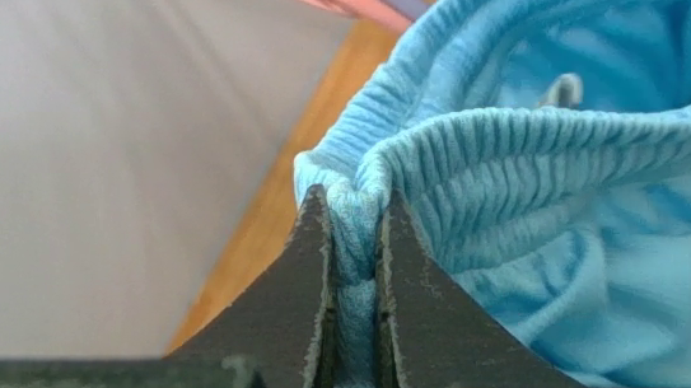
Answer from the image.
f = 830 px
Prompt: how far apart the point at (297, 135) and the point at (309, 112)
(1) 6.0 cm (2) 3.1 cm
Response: 2

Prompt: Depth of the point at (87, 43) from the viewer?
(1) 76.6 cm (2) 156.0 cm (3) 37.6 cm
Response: 1

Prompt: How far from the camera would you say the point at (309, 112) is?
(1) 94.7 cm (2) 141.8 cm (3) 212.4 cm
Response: 1

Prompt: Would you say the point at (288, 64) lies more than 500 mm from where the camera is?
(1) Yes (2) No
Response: 1

